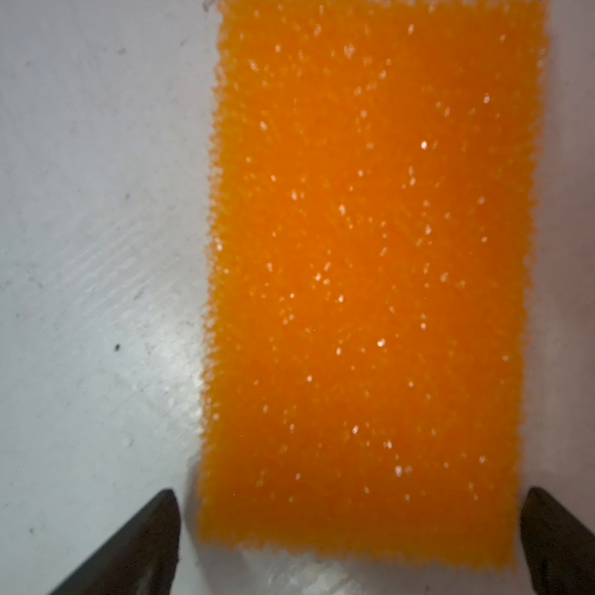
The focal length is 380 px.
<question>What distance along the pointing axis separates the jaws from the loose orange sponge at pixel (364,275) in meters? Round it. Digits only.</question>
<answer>0.03</answer>
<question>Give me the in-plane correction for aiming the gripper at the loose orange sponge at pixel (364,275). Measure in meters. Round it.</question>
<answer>0.00 right, then 0.05 up</answer>
